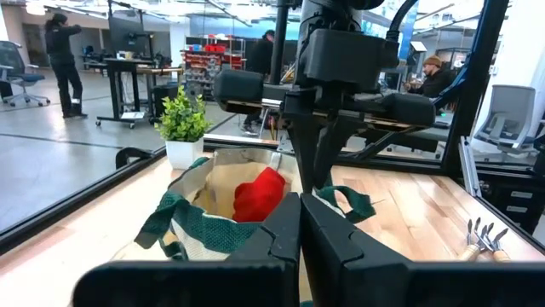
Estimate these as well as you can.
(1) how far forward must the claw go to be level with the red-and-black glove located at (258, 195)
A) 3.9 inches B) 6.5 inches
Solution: B
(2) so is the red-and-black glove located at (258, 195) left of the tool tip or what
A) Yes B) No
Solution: A
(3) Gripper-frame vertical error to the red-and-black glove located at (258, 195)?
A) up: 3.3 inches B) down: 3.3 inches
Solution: B
